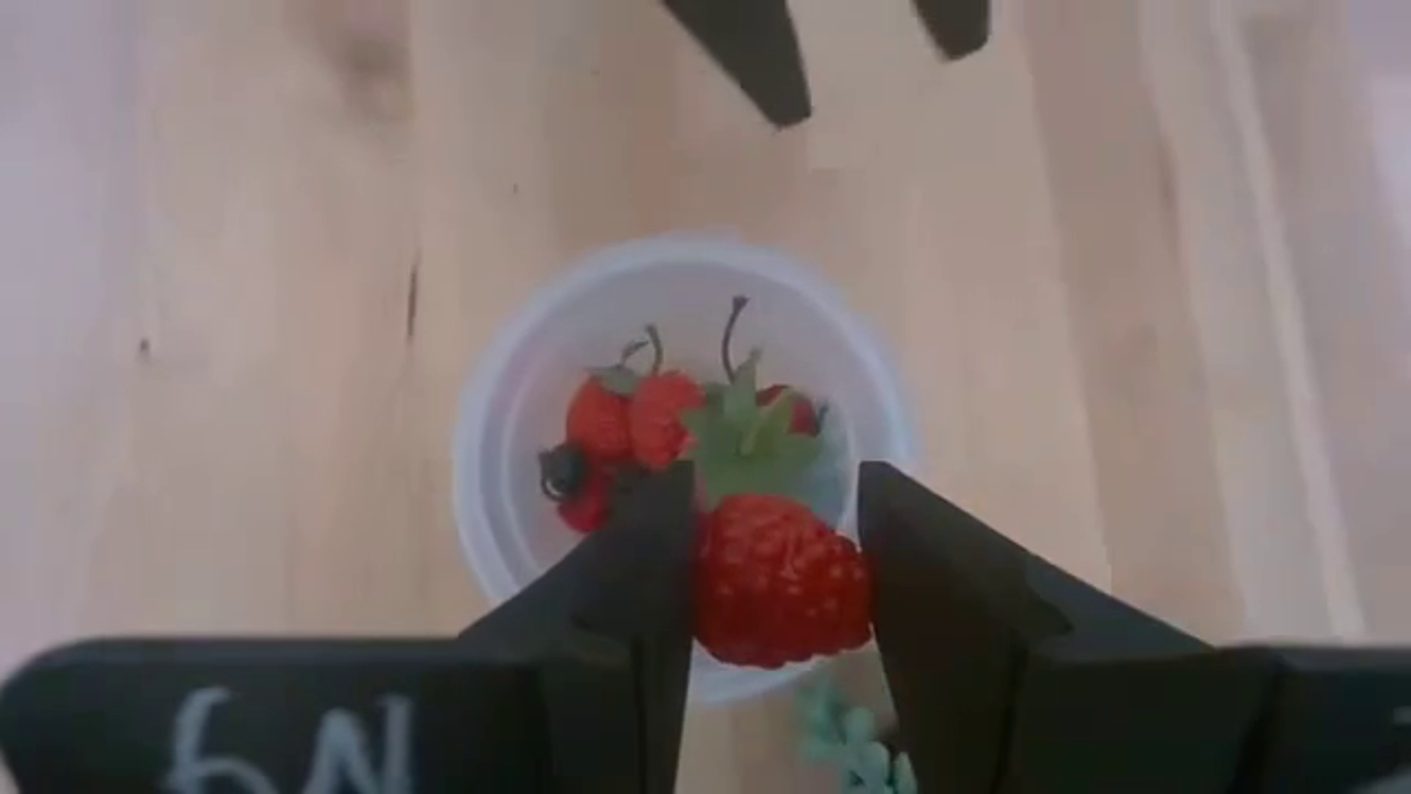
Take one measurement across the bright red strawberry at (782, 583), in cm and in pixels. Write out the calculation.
Real span ≈ 2.2 cm
Edge pixels: (782, 497), (782, 664)
Span in the image = 664 − 497 = 167 px
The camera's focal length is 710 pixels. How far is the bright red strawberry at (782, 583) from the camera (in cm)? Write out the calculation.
Distance from the camera = focal length × real span ÷ span in the image = 710 × 2.2 ÷ 167 = 9.4 cm
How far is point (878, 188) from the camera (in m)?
0.265
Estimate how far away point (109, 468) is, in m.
0.225
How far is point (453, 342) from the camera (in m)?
0.242
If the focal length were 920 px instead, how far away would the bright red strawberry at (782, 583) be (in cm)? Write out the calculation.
Distance from the camera = focal length × real span ÷ span in the image = 920 × 2.2 ÷ 167 = 12.1 cm
